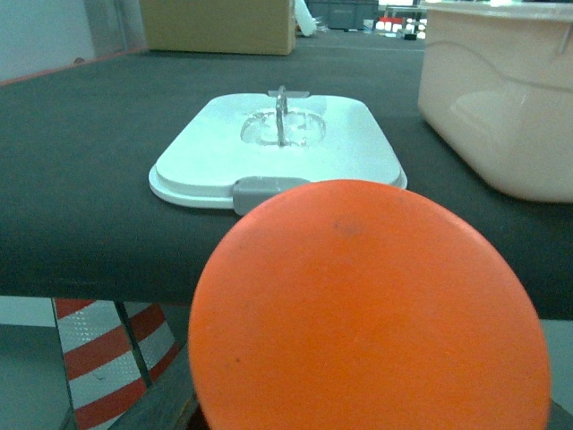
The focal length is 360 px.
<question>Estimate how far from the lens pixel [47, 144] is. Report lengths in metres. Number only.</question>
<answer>0.416</answer>
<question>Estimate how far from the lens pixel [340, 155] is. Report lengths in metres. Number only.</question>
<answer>0.368</answer>
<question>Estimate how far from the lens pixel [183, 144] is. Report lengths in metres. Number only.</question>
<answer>0.383</answer>
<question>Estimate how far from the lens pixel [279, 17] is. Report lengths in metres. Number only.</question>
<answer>1.080</answer>
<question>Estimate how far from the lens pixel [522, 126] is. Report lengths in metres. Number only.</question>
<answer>0.269</answer>
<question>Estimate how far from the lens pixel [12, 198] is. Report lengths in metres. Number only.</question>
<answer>0.307</answer>
